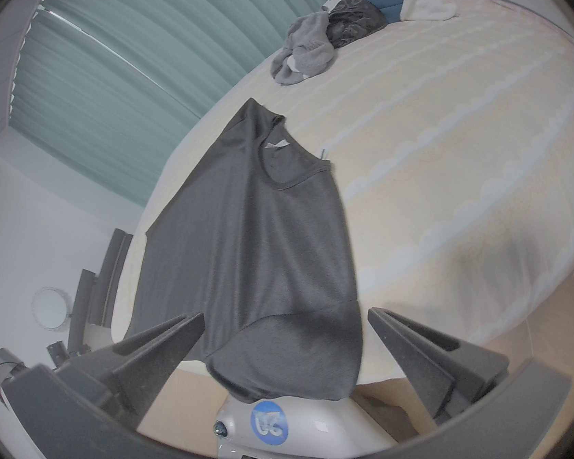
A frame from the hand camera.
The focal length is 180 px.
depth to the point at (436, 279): 9.2 centimetres
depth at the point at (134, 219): 198.5 centimetres
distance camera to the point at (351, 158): 17.0 centimetres
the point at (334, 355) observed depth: 10.6 centimetres
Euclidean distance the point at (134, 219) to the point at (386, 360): 290.1 centimetres
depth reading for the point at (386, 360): 9.3 centimetres
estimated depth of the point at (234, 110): 54.2 centimetres
